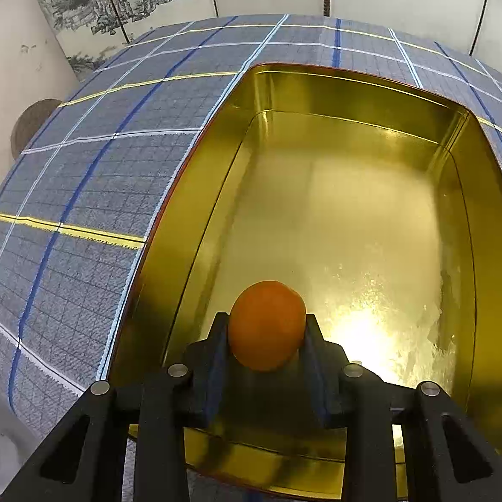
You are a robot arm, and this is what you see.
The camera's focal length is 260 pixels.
> In terms of width, is the mandarin @ (266, 324) larger than 3 inches? Yes or no?
no
> The mandarin @ (266, 324) is the target. Does the gold tin @ (348, 92) need to go farther from the camera or closer to it to reach it? Answer with one word.
closer
> What horizontal direction, left or right, takes the mandarin @ (266, 324) to the gold tin @ (348, 92) in this picture?
right
> In the image, to move the mandarin @ (266, 324) to the gold tin @ (348, 92), is the direction down or up?
up
